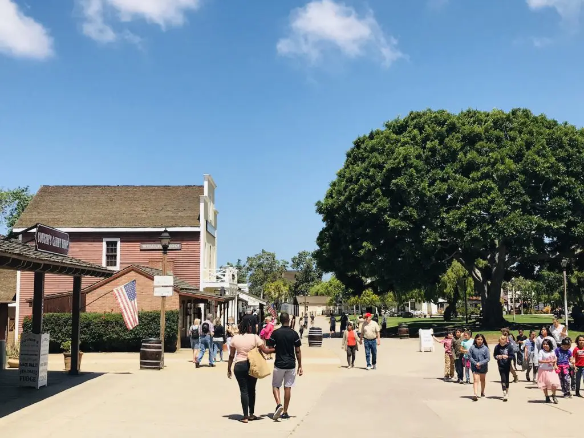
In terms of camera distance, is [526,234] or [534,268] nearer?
[526,234]

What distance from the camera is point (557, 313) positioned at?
53.9 m

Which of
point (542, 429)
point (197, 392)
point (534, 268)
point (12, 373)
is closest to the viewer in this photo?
point (542, 429)

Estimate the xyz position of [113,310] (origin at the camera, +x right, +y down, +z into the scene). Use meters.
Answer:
(-8.35, 4.27, 29.92)

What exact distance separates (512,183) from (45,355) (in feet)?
87.3

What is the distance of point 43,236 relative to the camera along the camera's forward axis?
50.1 feet

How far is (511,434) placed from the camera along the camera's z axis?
10.1 m

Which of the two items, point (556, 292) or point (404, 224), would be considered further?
point (556, 292)

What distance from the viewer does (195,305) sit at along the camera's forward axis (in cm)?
3709

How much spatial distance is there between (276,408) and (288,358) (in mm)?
1373

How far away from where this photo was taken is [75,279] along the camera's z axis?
17812 millimetres

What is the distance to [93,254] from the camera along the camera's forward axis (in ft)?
123

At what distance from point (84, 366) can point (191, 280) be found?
1621 cm

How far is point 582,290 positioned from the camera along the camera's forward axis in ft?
208

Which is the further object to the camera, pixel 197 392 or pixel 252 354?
pixel 197 392

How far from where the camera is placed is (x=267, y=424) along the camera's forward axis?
10.9m

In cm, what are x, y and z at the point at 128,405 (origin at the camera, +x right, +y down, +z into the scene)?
(-334, 379, 1304)

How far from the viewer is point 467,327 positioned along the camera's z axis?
42969 mm

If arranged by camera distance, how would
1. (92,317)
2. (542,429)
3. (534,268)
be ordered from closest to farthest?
(542,429) → (92,317) → (534,268)

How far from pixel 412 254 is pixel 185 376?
20.3m

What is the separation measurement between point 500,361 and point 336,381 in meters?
5.11

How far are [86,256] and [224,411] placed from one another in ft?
89.6

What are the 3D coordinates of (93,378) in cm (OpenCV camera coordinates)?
(-537, 432, 1731)
